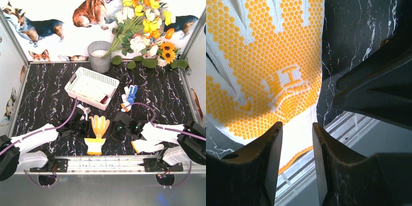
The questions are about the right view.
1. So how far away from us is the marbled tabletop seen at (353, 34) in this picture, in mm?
223
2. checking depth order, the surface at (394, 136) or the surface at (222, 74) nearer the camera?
surface at (222, 74)
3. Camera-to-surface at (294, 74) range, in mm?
169
